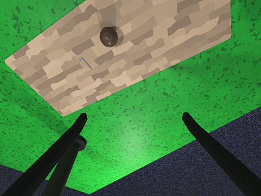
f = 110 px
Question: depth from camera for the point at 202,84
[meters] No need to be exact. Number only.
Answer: 0.35

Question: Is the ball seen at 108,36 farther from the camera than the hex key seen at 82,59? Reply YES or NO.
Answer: NO

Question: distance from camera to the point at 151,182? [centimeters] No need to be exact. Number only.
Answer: 215

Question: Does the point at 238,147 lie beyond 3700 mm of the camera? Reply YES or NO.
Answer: NO

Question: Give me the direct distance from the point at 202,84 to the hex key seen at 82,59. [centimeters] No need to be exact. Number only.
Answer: 37

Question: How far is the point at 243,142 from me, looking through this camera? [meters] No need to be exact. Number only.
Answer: 1.55

